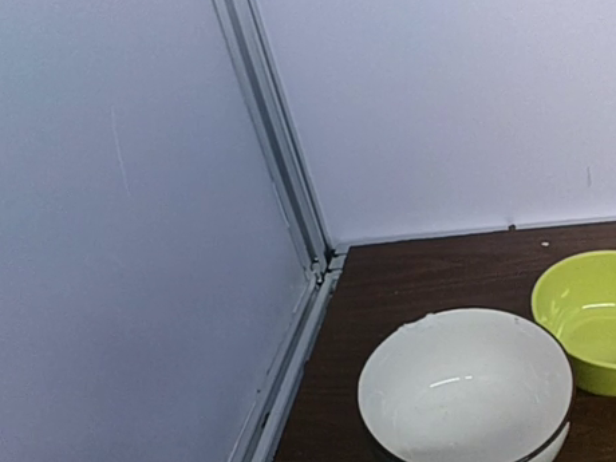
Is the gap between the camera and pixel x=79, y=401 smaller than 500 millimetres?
yes
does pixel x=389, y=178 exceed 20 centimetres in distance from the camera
yes
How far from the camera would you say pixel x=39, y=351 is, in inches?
approx. 7.8 inches
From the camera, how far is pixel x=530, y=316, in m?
approx. 0.311 metres
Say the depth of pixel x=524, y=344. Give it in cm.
approx. 22.4 centimetres
